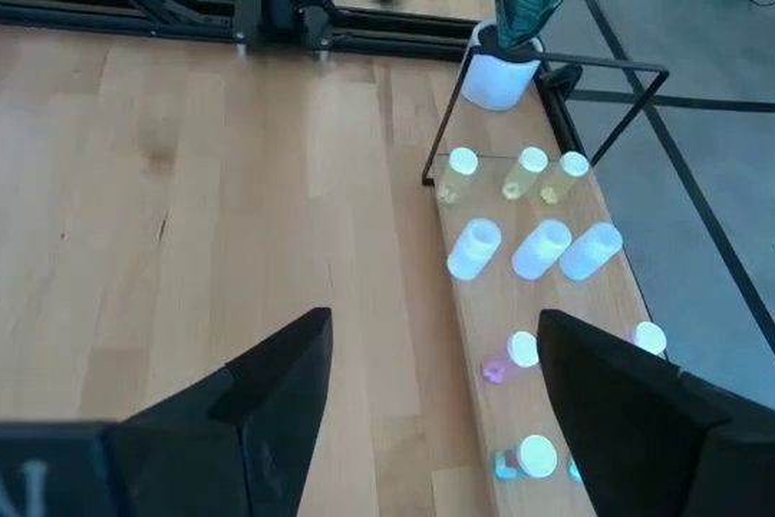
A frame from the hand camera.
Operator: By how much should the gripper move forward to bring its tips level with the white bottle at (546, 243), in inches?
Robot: Roughly 11.6 inches.
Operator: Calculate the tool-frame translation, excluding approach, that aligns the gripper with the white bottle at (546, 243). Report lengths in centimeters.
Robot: The gripper should go 12.6 centimeters to the right and 8.0 centimeters down.
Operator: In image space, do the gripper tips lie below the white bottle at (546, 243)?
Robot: Yes.
